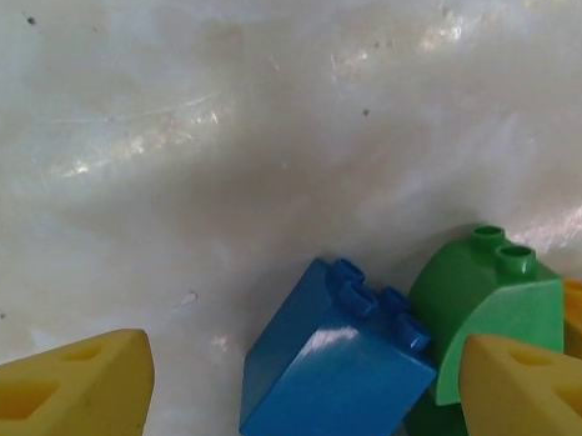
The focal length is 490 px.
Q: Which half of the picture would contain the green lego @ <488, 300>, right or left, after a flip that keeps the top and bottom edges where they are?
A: left
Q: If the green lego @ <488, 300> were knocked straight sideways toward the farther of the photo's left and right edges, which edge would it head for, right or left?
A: left
